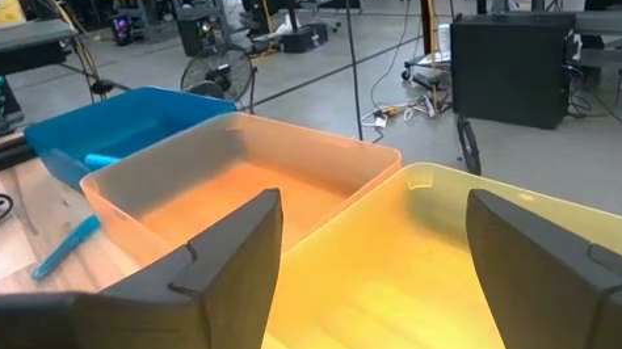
**Question:** If you push the blue marker seen at (x=88, y=226) sideways from its right side, as seen from the camera, does it move away from the gripper or toward the gripper?
[1] toward the gripper
[2] away from the gripper
**Answer:** 2

**Question:** Which side of the blue marker seen at (x=88, y=226) is its near side to the gripper, right or left, as the camera sees it?
[1] left
[2] right
**Answer:** 2

